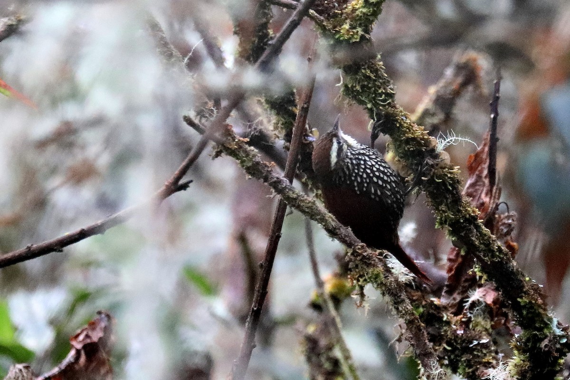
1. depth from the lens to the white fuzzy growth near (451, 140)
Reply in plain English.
The white fuzzy growth near (451, 140) is at a depth of 55.2 cm.
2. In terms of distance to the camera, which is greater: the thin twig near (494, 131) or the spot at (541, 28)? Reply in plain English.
Of the two, the thin twig near (494, 131) and the spot at (541, 28), the farther is the thin twig near (494, 131).
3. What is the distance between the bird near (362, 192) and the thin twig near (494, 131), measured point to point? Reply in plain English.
The bird near (362, 192) and the thin twig near (494, 131) are 11.3 cm apart.
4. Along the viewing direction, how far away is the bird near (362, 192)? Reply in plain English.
The bird near (362, 192) has a depth from the camera of 59.1 cm.
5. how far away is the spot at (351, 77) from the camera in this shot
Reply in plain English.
The distance between the camera and the spot at (351, 77) comes out to 52.5 cm.
